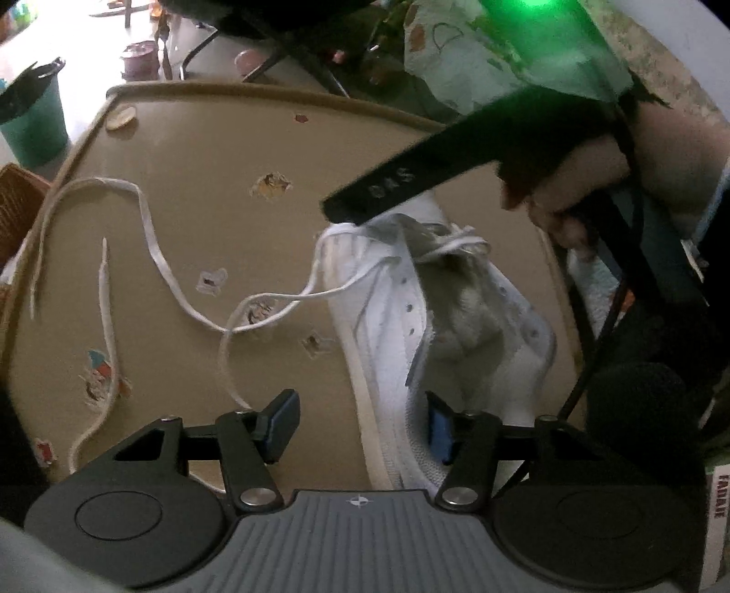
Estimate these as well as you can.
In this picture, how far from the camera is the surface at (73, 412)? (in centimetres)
14.4 cm.
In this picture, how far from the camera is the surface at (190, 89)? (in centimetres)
25.6 cm.
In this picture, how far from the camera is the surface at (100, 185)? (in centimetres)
20.0 cm.
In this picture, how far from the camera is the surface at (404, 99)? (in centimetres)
114.3 cm.
